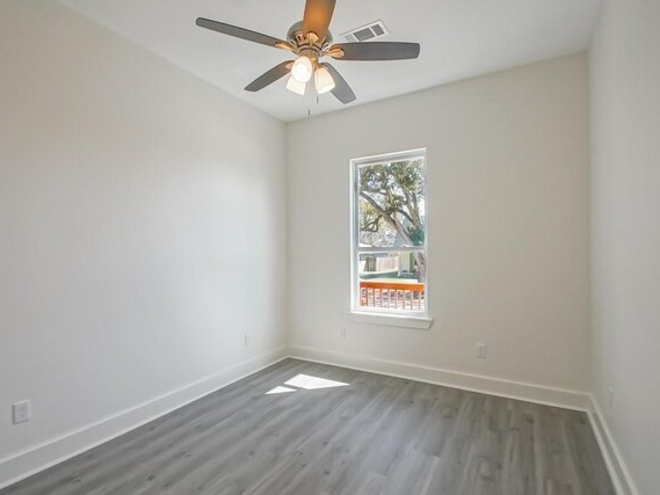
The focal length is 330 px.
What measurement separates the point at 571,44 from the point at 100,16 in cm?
333

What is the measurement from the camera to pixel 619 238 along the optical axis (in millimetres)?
1829

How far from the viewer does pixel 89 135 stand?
222 centimetres

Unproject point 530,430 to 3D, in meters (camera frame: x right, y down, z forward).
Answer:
(1.39, 1.27, 2.32)

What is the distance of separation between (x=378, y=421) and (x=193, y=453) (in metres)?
1.28

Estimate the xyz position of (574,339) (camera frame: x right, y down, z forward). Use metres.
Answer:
(1.92, 0.72, 2.63)

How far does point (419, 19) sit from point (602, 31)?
116 centimetres

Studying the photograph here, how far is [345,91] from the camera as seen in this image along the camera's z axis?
2240mm

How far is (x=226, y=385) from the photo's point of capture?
317cm

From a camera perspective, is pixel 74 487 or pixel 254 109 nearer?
pixel 74 487

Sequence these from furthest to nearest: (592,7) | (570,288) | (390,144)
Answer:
(390,144) > (570,288) > (592,7)

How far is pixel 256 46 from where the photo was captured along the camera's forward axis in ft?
8.24

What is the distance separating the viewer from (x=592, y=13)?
7.16ft

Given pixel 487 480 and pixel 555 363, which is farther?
pixel 555 363

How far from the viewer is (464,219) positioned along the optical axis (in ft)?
10.0

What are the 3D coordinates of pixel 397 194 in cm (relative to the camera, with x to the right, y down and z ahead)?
(71, -56, 352)

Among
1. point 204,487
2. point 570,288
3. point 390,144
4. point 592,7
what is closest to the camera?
point 204,487

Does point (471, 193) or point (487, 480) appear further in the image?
point (471, 193)

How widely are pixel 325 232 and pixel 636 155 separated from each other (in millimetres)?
2715

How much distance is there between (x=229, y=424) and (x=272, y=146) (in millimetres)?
2854

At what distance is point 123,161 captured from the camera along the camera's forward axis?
241cm

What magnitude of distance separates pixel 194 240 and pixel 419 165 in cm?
228

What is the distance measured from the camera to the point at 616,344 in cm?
189
